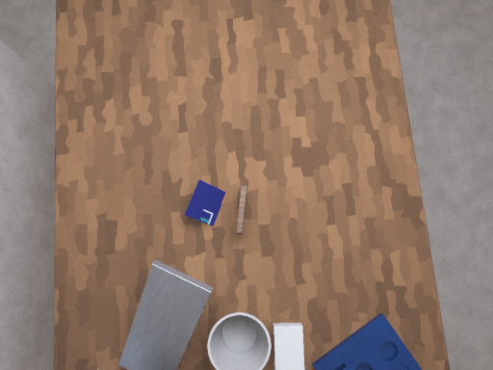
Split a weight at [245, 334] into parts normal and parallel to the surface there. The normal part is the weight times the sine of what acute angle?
90 degrees

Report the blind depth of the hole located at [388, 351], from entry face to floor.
0.8 cm

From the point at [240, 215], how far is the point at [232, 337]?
17.6 cm

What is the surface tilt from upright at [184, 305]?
57 degrees

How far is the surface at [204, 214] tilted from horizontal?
39 degrees

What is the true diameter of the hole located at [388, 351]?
2.6 cm

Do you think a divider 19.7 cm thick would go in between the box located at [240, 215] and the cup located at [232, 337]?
No

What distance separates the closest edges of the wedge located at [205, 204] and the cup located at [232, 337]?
12.8 cm

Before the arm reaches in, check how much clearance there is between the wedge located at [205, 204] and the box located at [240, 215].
2.1 cm

